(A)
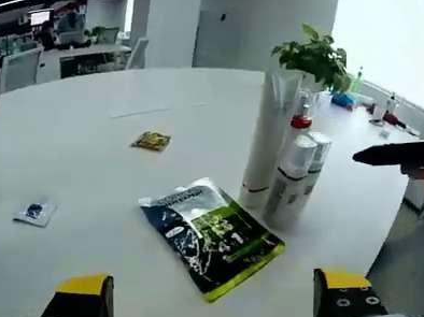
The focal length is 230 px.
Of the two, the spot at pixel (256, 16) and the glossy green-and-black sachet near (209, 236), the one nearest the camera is the glossy green-and-black sachet near (209, 236).
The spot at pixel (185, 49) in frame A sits 2.90 m from the camera.
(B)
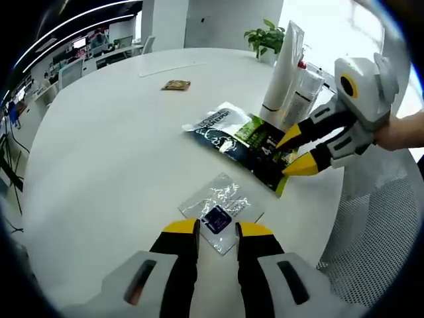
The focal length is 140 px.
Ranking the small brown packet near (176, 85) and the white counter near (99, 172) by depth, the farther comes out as the small brown packet.
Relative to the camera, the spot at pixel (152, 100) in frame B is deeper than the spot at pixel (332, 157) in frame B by 0.13 m.
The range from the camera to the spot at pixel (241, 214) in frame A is 0.29 m.
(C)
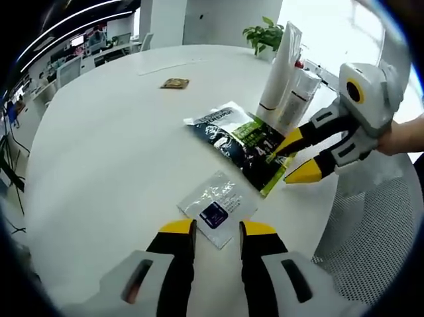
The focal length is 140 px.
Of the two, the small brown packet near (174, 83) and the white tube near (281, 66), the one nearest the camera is the white tube.
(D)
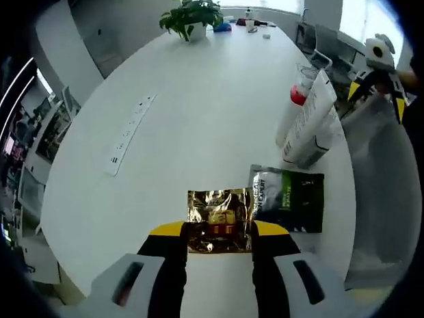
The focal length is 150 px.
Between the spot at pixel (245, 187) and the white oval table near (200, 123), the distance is 0.18 m.
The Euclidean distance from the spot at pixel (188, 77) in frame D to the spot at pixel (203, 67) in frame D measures 0.08 m.
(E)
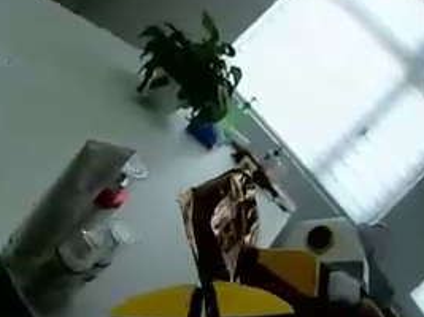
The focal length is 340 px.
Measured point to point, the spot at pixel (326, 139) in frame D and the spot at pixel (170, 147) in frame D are 0.30 m apart.
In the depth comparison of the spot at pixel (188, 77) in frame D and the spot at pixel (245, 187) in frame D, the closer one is the spot at pixel (245, 187) in frame D.
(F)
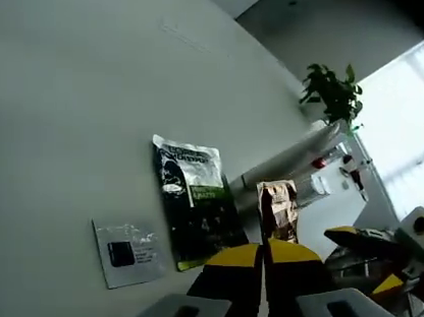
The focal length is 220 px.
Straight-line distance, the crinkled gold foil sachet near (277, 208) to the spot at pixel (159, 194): 0.14 m.
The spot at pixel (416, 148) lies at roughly 1.54 m from the camera.
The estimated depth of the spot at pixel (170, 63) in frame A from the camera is 2.91 m.
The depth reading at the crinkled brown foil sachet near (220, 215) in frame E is 0.13 m.
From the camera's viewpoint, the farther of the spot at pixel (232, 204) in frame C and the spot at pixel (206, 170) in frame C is the spot at pixel (206, 170) in frame C.
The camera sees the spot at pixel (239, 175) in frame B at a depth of 0.16 m.
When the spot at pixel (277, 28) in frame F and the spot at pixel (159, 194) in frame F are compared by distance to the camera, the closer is the spot at pixel (159, 194) in frame F.
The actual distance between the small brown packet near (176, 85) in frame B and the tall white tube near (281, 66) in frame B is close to 0.24 m.
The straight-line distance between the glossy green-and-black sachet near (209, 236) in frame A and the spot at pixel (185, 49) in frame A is 3.13 m.
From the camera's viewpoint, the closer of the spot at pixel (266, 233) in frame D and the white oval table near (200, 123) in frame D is the spot at pixel (266, 233) in frame D.
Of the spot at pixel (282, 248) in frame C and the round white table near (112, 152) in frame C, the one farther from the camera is the round white table near (112, 152) in frame C.
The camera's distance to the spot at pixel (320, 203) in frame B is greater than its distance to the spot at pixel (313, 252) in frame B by 0.04 m.
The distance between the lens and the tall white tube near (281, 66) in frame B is 0.15 m.
